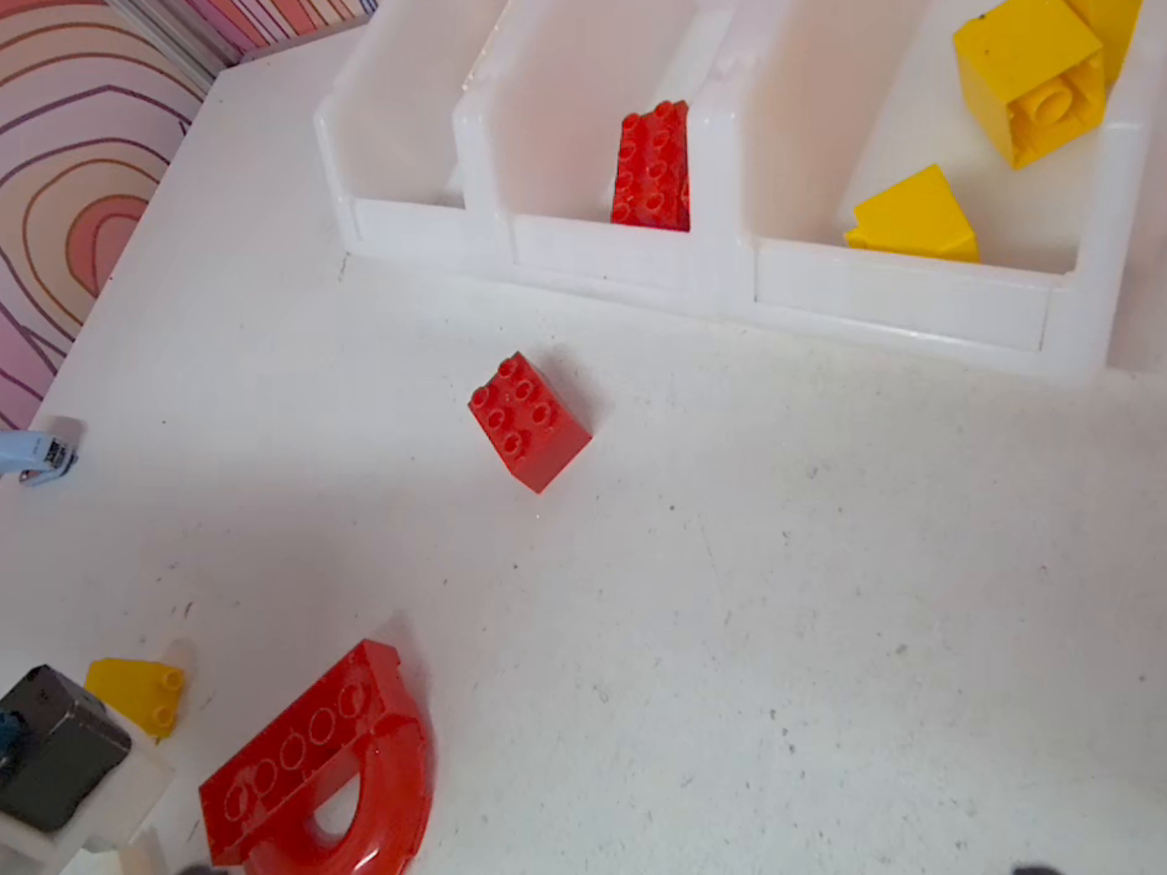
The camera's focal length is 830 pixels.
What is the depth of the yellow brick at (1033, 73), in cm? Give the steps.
True size: about 4.8 cm
Edges: (995, 9), (1072, 138)
Size in the image = sqrt((1072 - 995)^2 + (138 - 9)^2) = 150 px
Depth = focal length * true size / size in the image = 830 * 4.8 / 150 = 26.6 cm
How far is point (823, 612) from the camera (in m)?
0.268
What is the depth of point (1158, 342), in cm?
24.9
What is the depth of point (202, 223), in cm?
63.7
